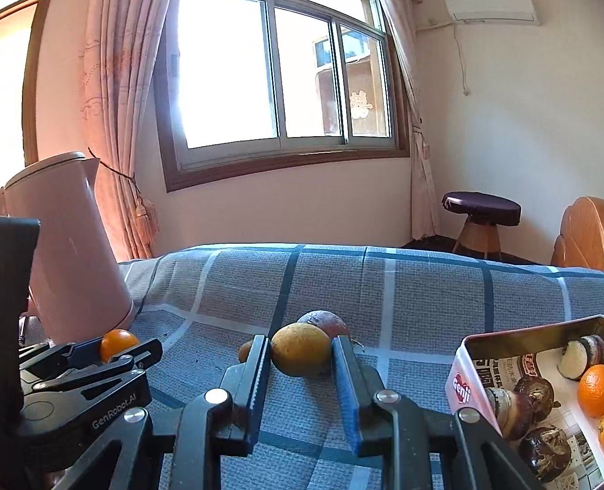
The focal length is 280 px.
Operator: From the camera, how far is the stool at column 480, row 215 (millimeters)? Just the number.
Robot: 1548
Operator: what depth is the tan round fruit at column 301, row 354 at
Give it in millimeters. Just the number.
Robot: 107
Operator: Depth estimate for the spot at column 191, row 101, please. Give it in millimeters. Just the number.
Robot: 1017
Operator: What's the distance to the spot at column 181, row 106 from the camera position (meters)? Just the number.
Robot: 0.934
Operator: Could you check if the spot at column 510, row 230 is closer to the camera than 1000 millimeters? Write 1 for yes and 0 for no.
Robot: 0
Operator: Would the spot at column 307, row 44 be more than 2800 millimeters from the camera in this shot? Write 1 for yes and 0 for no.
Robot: 0
